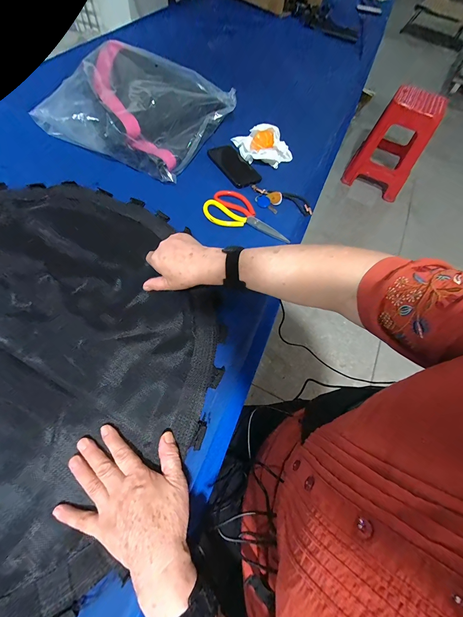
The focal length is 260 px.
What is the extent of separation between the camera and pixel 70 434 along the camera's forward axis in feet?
1.19

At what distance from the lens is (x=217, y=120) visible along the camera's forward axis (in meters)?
0.75

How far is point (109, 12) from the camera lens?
1.41 m

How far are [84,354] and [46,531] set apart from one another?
226mm

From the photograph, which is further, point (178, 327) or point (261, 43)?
point (261, 43)

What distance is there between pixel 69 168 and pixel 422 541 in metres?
0.84

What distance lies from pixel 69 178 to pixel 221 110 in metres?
0.46

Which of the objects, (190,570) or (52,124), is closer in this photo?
(190,570)

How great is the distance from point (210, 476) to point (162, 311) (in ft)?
0.96

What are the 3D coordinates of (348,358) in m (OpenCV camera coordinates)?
(0.550, 0.237, 1.208)

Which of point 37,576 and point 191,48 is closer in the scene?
point 37,576

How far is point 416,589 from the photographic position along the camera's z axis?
0.516ft

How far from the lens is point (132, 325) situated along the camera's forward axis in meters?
0.45

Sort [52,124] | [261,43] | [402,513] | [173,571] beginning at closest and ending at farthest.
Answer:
[402,513] → [173,571] → [52,124] → [261,43]

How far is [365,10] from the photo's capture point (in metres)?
1.30

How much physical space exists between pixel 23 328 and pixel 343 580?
51.5cm

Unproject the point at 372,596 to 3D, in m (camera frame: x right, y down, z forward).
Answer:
(0.092, 0.187, 0.166)

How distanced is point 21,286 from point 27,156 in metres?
0.38

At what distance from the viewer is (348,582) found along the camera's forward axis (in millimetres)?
175

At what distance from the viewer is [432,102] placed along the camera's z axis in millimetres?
1544

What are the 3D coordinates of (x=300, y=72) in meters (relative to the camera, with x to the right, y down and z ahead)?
(0.364, -1.238, 1.343)

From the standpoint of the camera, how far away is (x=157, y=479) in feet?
1.06

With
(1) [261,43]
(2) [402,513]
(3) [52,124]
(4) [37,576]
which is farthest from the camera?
(1) [261,43]
